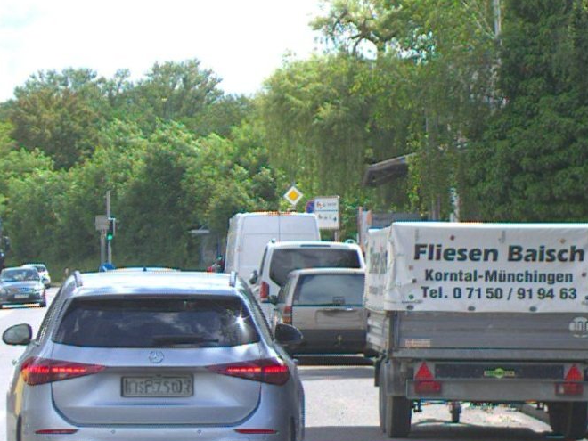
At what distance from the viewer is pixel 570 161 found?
140 feet

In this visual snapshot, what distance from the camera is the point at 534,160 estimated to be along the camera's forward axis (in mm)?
42691

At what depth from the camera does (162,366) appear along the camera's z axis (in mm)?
17258

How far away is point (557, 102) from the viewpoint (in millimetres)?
43171

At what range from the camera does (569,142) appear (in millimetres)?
42526

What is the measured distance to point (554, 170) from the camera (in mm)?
42804

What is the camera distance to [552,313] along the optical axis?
24.8 metres
